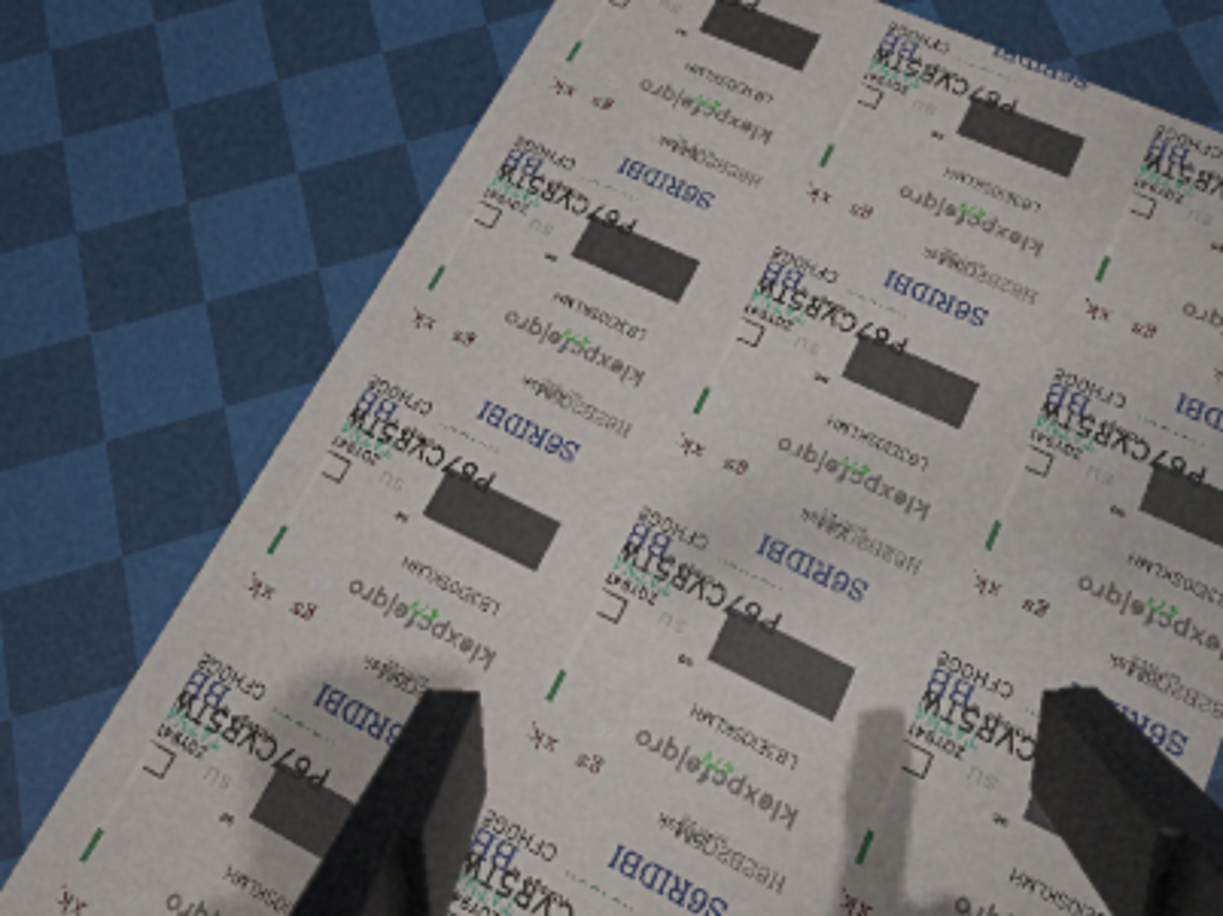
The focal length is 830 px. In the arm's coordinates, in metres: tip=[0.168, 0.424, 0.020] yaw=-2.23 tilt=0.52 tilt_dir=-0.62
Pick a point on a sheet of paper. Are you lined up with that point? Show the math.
Sheet of paper: pixel (728, 546)
Going straight down, the gripper lands at: (736, 719)
Offset right in the image: about 0.000 m
Offset up in the image: about 0.036 m
Image right, in the arm's axes = (cos(yaw), sin(yaw)) = (cos(-2.23), sin(-2.23)) = (-0.612, -0.790)
Image up, in the arm's axes = (-sin(yaw), cos(yaw)) = (0.790, -0.612)
Move = offset right * image right + offset up * image up = 0.000 * (-0.612, -0.790) + 0.036 * (0.790, -0.612) = (0.028, -0.022) m
Target = tip + move = (0.168, 0.424) + (0.028, -0.022) = (0.196, 0.402) m
Length of the move = sqrt(0.028^2 + (-0.022)^2) = 0.036 m
Lined up (within 0.02 m)? 0.036 >= 0.02, so no
